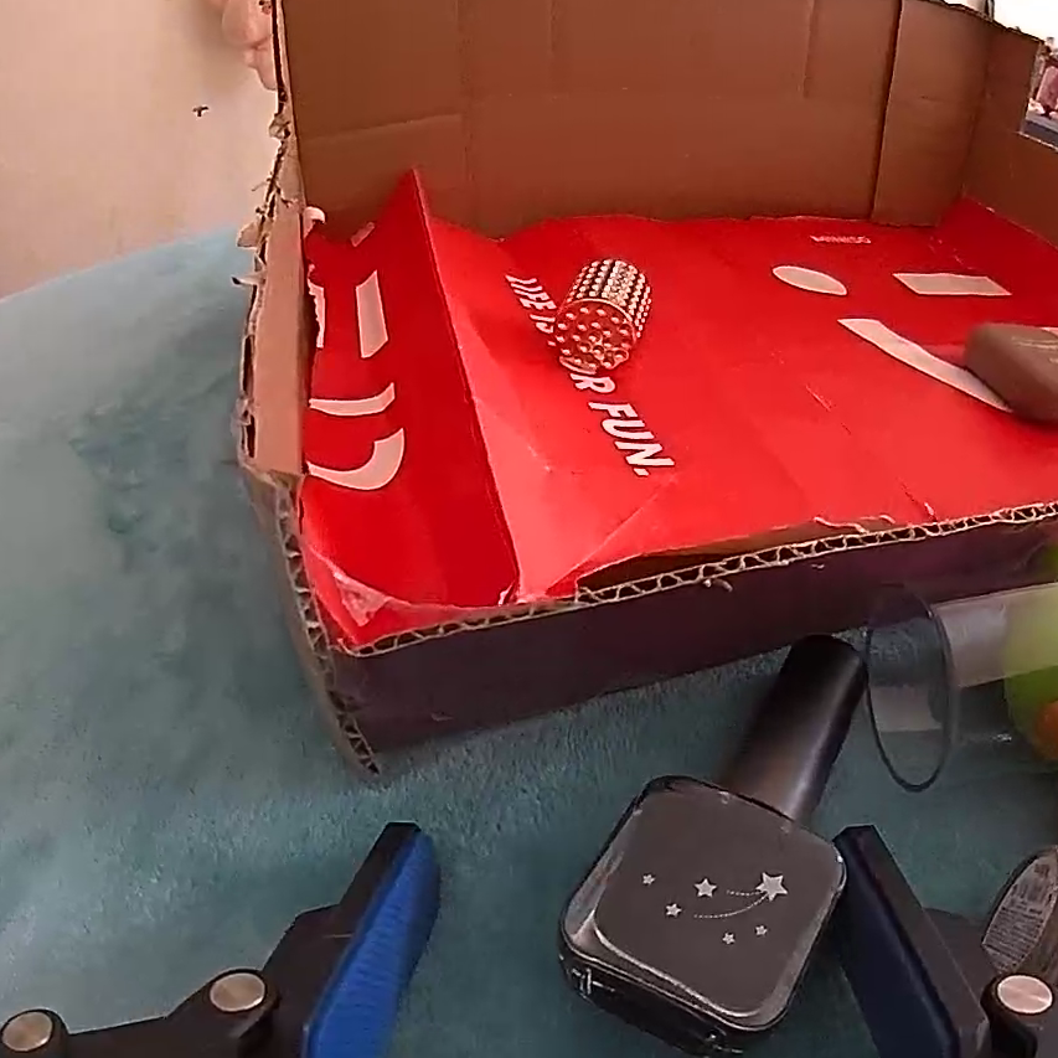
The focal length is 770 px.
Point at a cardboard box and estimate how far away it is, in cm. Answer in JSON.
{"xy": [540, 84], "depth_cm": 25.4}
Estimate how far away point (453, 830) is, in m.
0.123
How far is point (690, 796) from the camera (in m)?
0.108
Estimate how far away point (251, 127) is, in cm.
92.3
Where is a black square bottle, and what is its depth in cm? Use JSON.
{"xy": [697, 918], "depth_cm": 9.4}
